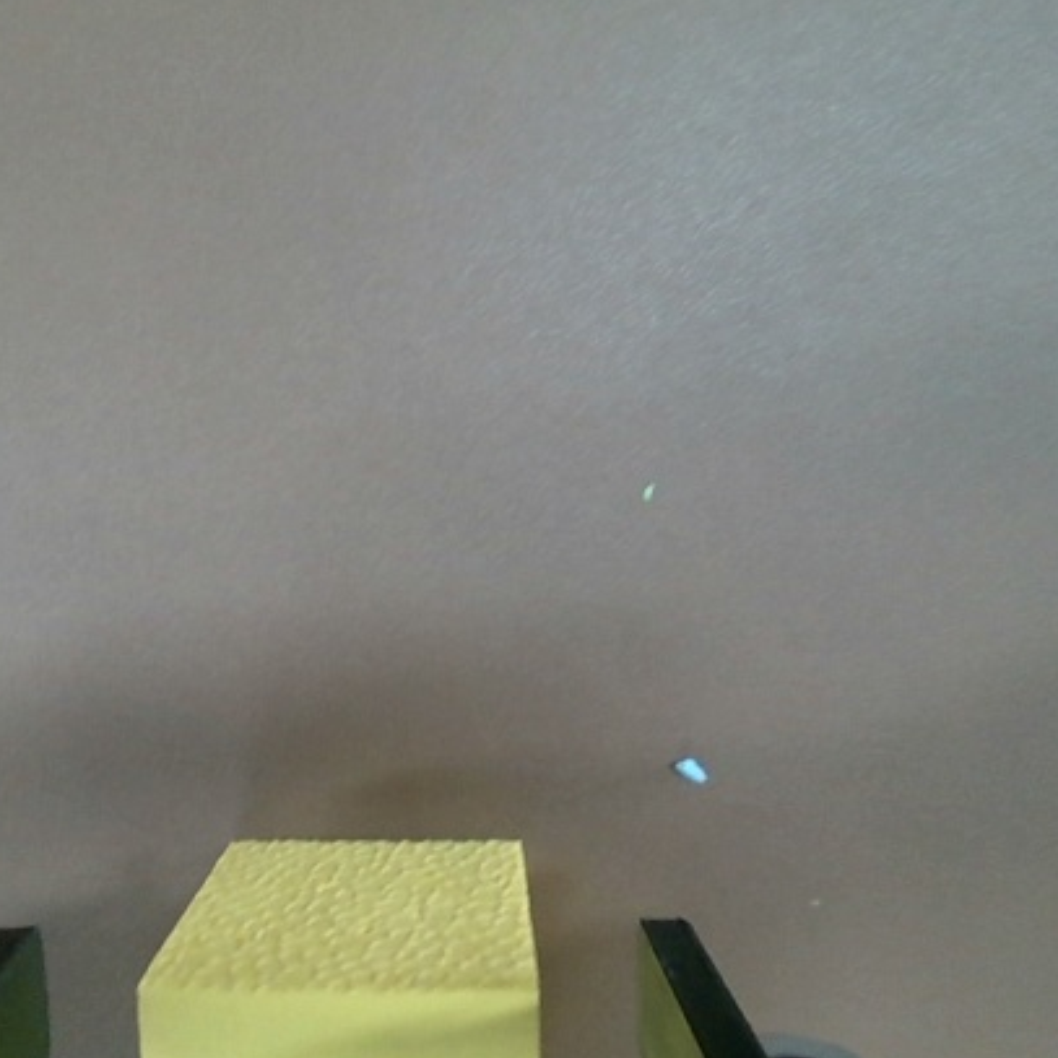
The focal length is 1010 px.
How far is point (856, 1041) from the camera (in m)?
0.20
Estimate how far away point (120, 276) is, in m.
0.20
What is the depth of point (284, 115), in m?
0.19
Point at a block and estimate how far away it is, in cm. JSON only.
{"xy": [341, 994], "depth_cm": 14.7}
